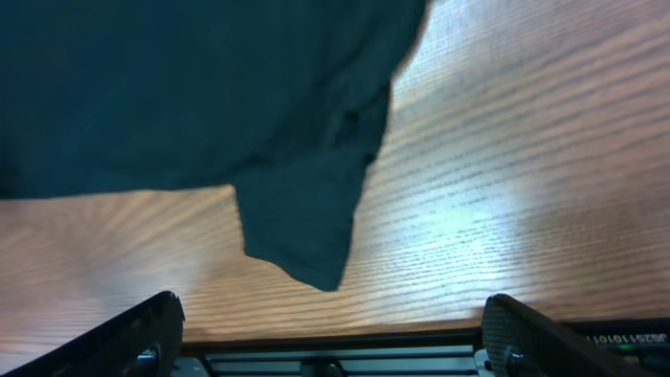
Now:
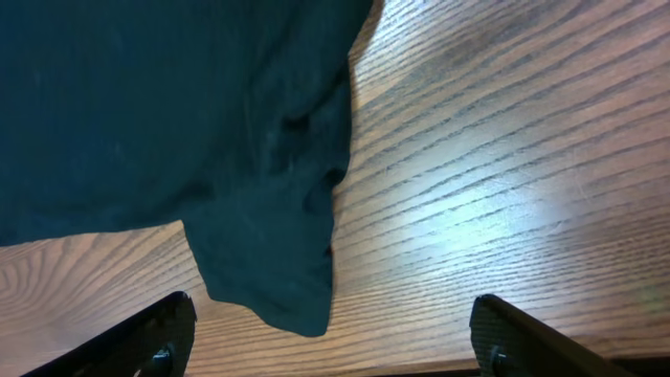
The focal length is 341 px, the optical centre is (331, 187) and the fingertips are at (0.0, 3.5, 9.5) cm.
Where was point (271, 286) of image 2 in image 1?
[300, 246]
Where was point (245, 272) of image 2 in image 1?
[280, 233]
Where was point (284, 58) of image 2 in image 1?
[351, 71]
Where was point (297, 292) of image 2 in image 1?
[322, 252]
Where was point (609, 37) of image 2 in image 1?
[565, 85]
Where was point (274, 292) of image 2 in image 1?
[302, 252]
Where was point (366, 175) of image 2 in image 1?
[390, 162]
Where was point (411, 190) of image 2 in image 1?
[422, 177]
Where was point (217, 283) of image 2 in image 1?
[254, 241]
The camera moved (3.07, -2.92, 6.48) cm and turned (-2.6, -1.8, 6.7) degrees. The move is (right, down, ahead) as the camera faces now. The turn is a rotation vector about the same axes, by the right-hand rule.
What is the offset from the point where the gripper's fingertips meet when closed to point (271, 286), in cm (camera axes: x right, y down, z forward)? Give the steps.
In image 1: (300, 246)
Lens distortion: small
Without the rotation = (300, 246) rotated by (2.6, 1.8, -6.7) degrees = (317, 233)
Shift in y = 233 - 286 = -53 px
Pixels from centre = 233 - 187 = 46 px
Depth = (focal length * move down - pixels from centre * move ahead) / shift = (341 * (-2.92) - 46 * 6.48) / (-53) = (-995.72 - 298.08) / (-53) = -1293.8 / (-53) = 24.4 cm
Right of the camera = (x - centre x) * depth / focal length = (271 - 331) * 24.4 / 341 = -4.3 cm
Down from the camera = (y - centre y) * depth / focal length = (286 - 187) * 24.4 / 341 = 7.1 cm
From the fingertips = (right, down, depth) - fingertips = (-4.3, 7.1, 24.4) - (0.0, 3.5, 9.5) = (-4.3, 3.6, 14.9) cm
Between the fingers? no
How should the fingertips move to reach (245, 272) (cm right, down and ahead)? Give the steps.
In image 1: (280, 233)
Lens distortion: small
Without the rotation = (280, 233) rotated by (2.6, 1.8, -6.7) degrees = (296, 222)
Shift in x = 296 - 245 = 51 px
Pixels from centre = 296 - 331 = -35 px
Depth = (focal length * move right - pixels from centre * move ahead) / shift = (341 * 3.07 - (-35) * 6.48) / 51 = (1046.87 - (-226.8)) / 51 = 1273.67 / 51 = 25.0 cm
Right of the camera = (x - centre x) * depth / focal length = (245 - 331) * 25.0 / 341 = -6.3 cm
Down from the camera = (y - centre y) * depth / focal length = (272 - 187) * 25.0 / 341 = 6.2 cm
From the fingertips = (right, down, depth) - fingertips = (-6.3, 6.2, 25.0) - (0.0, 3.5, 9.5) = (-6.3, 2.7, 15.5) cm
Between the fingers? no
